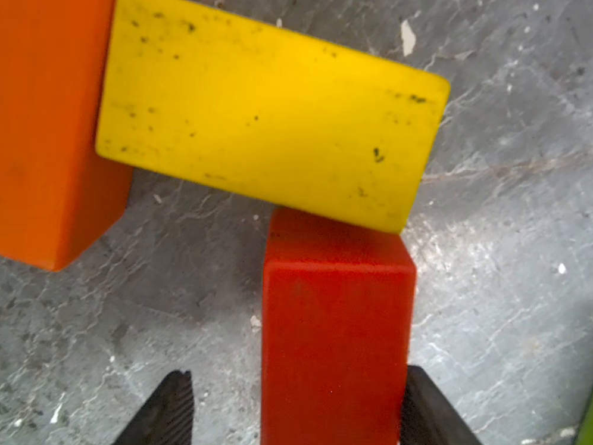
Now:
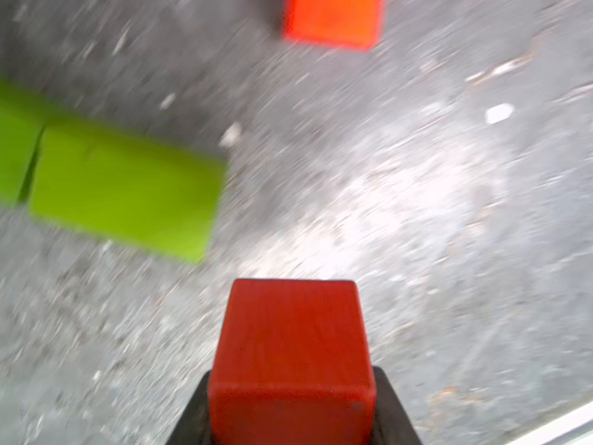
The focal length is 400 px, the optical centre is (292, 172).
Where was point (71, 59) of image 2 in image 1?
[0, 428]
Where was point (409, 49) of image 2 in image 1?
hidden
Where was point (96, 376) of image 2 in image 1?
out of view
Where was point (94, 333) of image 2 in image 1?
out of view
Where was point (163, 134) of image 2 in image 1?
out of view
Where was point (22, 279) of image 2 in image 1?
out of view
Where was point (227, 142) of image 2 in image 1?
out of view
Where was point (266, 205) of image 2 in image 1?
out of view
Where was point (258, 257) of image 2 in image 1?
out of view
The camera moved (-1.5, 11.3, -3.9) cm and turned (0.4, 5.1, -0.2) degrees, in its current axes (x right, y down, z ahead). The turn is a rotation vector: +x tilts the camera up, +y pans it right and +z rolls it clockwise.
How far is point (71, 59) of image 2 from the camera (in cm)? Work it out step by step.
Same point in image 1: (0, 428)
Lens distortion: small, but non-square pixels can throw off triangulation
Estimated depth ≈ 15.1 cm
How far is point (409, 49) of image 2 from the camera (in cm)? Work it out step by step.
Same point in image 1: hidden, so can't triangulate
Estimated depth ≈ 15.9 cm
